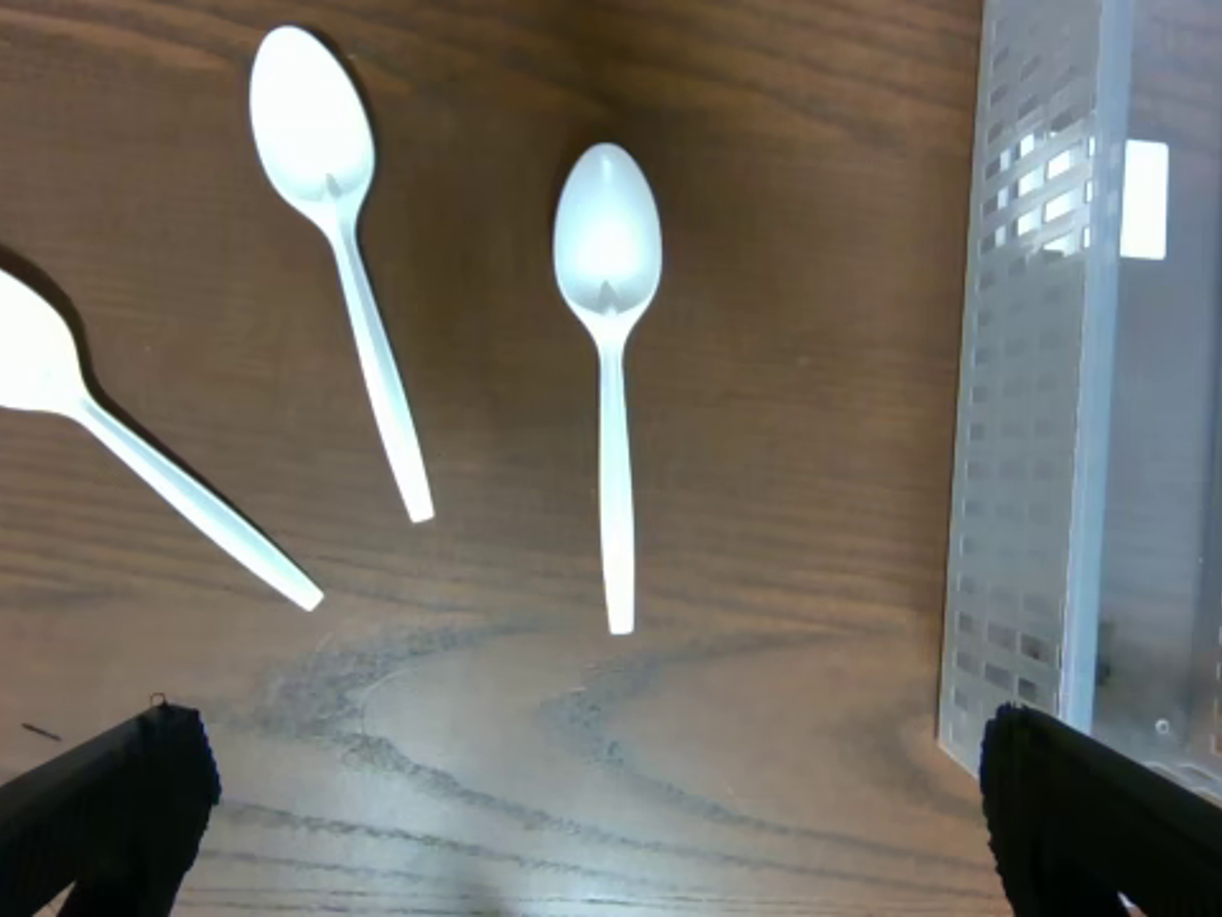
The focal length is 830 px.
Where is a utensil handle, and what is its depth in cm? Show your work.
Pixel: (210, 513)
Endpoints: (82, 410), (317, 602)
Size in pixels = sqrt((317 - 82)^2 + (602 - 410)^2) = 303 px
Physical size ≈ 10.1 cm
Distance = focal length * physical size / size in pixels = 830 * 10.1 / 303 = 27.7 cm
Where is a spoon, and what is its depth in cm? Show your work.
Pixel: (607, 233)
Endpoints: (607, 143), (607, 607)
Size in pixels = 607 - 143 = 464 px
Physical size ≈ 16.1 cm
Distance = focal length * physical size / size in pixels = 830 * 16.1 / 464 = 28.8 cm
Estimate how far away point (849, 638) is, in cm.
30.6
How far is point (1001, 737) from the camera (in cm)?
9.2
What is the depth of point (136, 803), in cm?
8.1
